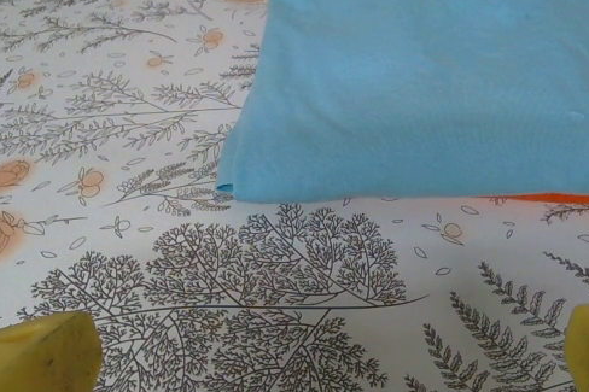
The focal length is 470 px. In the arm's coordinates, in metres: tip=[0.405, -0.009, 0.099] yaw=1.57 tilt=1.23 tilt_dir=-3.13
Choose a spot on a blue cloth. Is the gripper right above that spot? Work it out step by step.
Blue cloth: pixel (499, 60)
Going straight down, the gripper lands: below the image
Gap right in the image: about 0.080 m
Gap up in the image: about 0.144 m
Image right, in the arm's axes = (cos(yaw), sin(yaw)) = (cos(1.57), sin(1.57)) = (0.001, 1.000)
Image up, in the arm's axes = (-sin(yaw), cos(yaw)) = (-1.000, 0.001)
Move = gap right * image right + gap up * image up = 0.080 * (0.001, 1.000) + 0.144 * (-1.000, 0.001) = (-0.144, 0.080) m
New position = tip + move = (0.405, -0.009) + (-0.144, 0.080) = (0.261, 0.071) m
Distance to move = sqrt((-0.144)^2 + 0.080^2) = 0.165 m
Lined up (within 0.02 m)? 0.165 >= 0.02, so no
